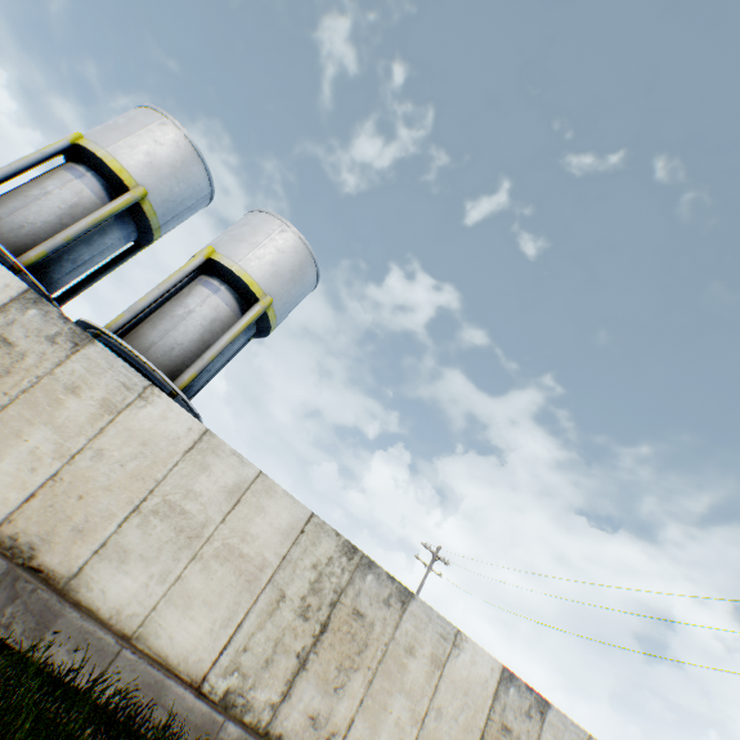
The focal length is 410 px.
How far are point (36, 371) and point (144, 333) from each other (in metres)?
7.13

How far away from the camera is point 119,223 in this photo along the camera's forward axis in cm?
1447

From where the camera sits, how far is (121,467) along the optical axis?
257 inches

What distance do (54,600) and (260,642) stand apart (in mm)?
3005

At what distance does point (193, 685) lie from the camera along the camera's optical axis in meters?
6.14

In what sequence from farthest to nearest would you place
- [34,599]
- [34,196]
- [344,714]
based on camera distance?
[34,196] > [344,714] > [34,599]

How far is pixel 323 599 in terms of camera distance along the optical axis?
723cm

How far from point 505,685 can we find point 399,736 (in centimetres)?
236

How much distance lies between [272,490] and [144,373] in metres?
7.77

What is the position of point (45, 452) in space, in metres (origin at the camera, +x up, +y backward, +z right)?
(-1.23, -6.18, -4.89)

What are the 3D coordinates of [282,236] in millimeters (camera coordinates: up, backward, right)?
(5172, -15673, -3387)

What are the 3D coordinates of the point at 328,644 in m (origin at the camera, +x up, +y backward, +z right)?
(-4.61, -7.07, -0.70)

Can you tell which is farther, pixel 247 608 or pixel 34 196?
pixel 34 196

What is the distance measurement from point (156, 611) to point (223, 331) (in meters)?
9.84

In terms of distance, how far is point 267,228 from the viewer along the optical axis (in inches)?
613

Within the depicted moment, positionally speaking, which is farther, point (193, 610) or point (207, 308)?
point (207, 308)

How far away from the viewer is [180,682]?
6.07 m

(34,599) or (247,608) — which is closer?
(34,599)

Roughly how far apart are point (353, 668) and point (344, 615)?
0.81 meters

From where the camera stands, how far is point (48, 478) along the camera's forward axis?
6.10m

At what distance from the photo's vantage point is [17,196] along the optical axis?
1272 centimetres

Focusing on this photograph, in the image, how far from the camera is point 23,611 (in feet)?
18.3

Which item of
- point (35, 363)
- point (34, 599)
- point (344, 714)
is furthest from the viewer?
point (344, 714)
